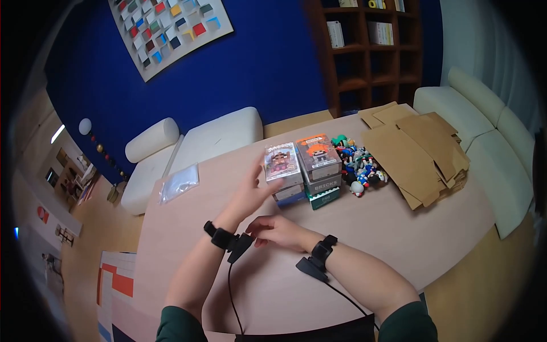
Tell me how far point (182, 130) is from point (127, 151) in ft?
3.088

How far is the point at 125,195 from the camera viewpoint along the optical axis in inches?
59.42

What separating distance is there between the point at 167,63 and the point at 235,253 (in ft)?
6.488

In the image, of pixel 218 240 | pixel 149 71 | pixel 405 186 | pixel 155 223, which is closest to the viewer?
pixel 218 240

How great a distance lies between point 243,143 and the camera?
4.693 ft

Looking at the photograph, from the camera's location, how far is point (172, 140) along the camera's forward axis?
1.875 m

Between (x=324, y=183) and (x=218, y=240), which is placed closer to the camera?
(x=218, y=240)

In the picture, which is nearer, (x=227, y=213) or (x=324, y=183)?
(x=227, y=213)

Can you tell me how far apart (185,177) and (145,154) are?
1879mm

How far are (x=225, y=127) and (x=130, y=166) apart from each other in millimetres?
1801

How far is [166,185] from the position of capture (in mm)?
669

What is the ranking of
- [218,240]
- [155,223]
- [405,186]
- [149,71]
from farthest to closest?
[149,71], [155,223], [405,186], [218,240]

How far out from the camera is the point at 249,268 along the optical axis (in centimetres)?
37.6

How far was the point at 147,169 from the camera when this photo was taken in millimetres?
1620

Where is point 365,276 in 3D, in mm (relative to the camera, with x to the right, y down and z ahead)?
(158, 189, 249)

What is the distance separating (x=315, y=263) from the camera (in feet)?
1.067

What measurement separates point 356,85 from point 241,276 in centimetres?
175.3

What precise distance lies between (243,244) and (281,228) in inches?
3.43

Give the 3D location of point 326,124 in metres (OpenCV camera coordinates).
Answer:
(0.178, -0.182, 0.620)

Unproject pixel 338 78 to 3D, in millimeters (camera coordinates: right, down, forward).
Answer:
(568, -896, 1425)

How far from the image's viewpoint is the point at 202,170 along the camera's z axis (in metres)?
0.672

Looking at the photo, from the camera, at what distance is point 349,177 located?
0.449 m
